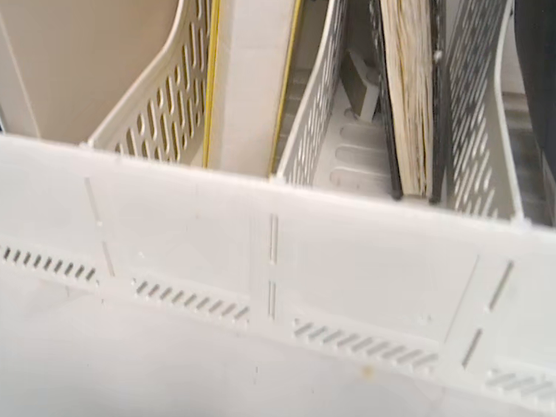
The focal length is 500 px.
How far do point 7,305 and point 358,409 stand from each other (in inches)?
7.08

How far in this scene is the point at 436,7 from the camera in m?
0.23

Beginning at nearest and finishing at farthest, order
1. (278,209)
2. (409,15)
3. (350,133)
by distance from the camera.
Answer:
(278,209) → (409,15) → (350,133)

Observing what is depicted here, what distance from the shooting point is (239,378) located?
0.23 meters

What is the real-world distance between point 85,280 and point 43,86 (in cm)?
9.8

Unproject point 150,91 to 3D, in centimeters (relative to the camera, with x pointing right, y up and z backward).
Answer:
(-6.7, 5.7, -24.7)

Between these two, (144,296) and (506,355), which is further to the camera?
(144,296)

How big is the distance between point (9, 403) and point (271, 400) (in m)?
0.12

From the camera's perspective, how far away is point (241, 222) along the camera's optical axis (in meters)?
0.20

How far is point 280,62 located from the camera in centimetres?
21.9

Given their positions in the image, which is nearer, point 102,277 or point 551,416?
point 551,416

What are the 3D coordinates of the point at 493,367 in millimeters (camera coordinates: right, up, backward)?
(85, -59, -215)

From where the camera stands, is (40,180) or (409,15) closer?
(40,180)

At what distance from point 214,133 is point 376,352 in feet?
0.40

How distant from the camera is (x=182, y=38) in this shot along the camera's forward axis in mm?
269

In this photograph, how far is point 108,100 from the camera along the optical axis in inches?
9.72

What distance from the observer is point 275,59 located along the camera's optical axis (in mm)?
218

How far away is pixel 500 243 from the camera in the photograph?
0.581ft

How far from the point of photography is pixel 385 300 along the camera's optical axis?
208mm

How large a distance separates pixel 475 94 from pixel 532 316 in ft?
0.42

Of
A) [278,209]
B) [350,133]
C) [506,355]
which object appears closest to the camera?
[278,209]

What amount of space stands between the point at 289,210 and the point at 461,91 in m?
0.18

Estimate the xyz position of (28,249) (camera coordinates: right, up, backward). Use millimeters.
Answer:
(-130, -20, -246)
